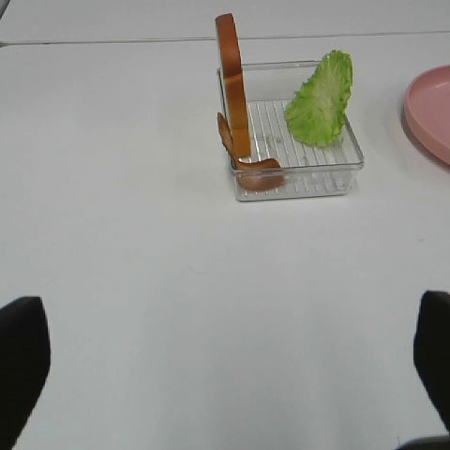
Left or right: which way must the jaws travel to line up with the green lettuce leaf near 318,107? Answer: Right
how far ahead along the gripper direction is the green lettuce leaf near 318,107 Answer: 43 centimeters
